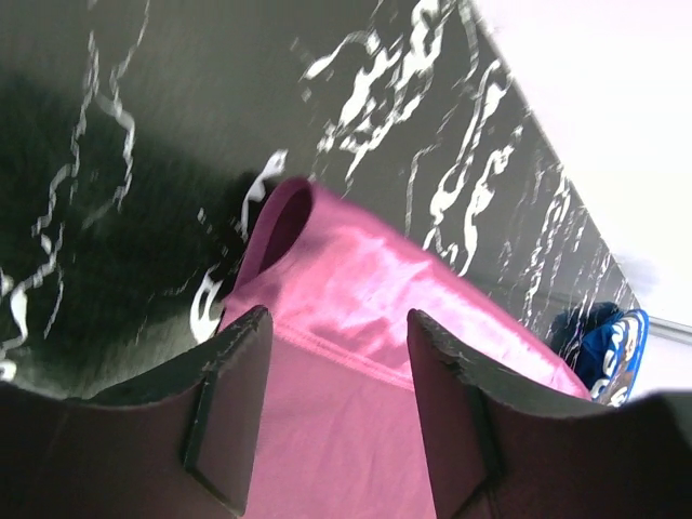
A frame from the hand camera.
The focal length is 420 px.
Point column 559, row 64 or point column 673, row 315, farther from camera? -> Point column 673, row 315
Point column 334, row 147 — depth? Roughly is fine. Write numbers in words. -> Eighteen centimetres
For the log: distance between point column 102, row 333 and point column 455, row 83? Roughly is fine. Write numbers in words. -> Twenty-one centimetres
Looking at this photo, is point column 576, row 175 farther from the camera than point column 102, row 333? -> Yes
Which is at a greater distance from the camera, point column 549, row 165 or point column 455, row 83? -> Point column 549, row 165
What distance is there between point column 549, row 165 and point column 673, row 315? Roughly is fine. Write numbers in words. -> Sixty-one centimetres
